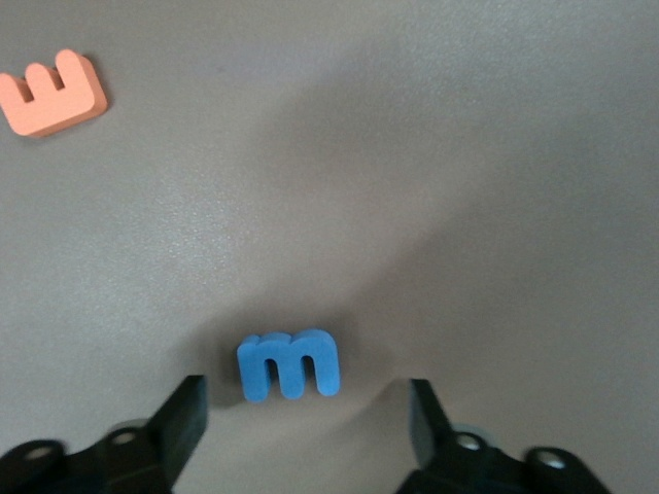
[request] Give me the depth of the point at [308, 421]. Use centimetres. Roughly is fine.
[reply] 16 cm
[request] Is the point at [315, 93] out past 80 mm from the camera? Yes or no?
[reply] yes
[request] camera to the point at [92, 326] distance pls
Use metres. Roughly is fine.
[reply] 0.15 m
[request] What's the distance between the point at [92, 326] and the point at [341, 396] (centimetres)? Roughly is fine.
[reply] 10 cm
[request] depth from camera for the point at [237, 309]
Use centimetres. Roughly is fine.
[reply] 15 cm
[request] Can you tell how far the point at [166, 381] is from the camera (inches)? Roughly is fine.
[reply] 6 in
